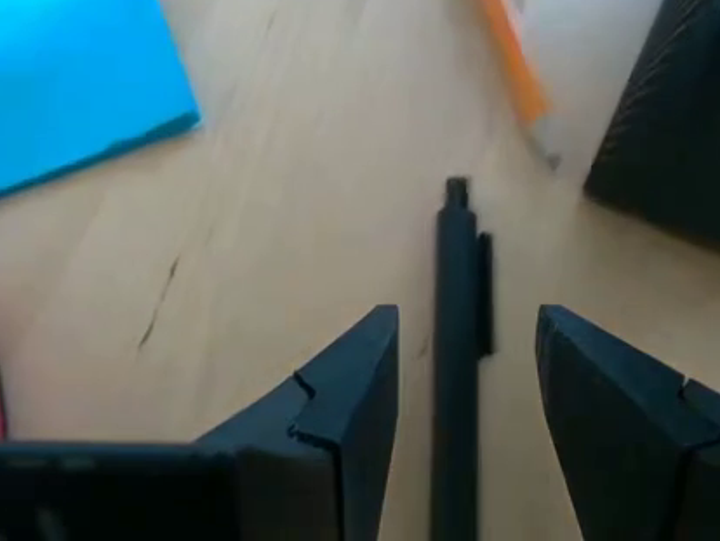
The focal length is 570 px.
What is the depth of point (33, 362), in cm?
12.8
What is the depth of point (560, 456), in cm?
8.9
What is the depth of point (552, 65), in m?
0.162
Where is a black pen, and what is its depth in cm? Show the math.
Pixel: (453, 279)
Opposite edges: (433, 358), (480, 358)
Size in the image = 480 − 433 = 47 px
True size ≈ 1.0 cm
Depth = focal length × true size / size in the image = 570 × 1.0 / 47 = 12.1 cm
